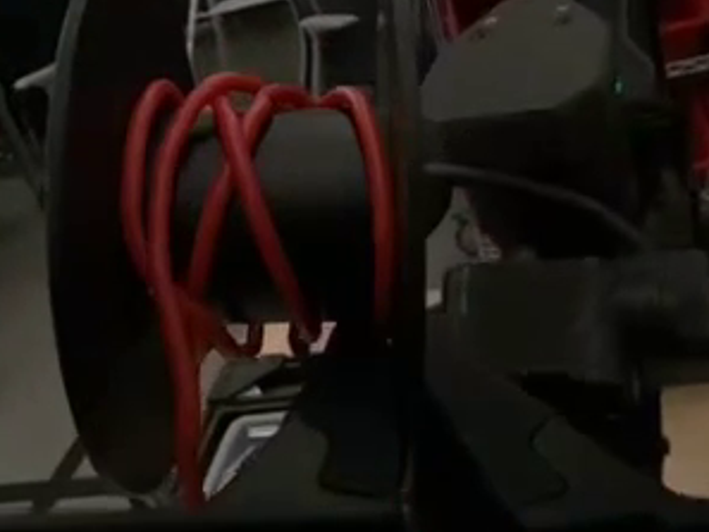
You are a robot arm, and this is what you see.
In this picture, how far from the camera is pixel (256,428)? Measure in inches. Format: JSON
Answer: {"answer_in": 25.0}
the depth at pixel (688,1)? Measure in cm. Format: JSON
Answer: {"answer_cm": 173.7}
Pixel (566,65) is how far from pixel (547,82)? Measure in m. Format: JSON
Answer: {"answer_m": 0.009}
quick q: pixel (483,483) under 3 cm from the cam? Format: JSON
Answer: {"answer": false}
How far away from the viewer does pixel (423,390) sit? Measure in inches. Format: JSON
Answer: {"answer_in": 3.3}
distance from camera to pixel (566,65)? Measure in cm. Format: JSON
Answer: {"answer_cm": 23.0}
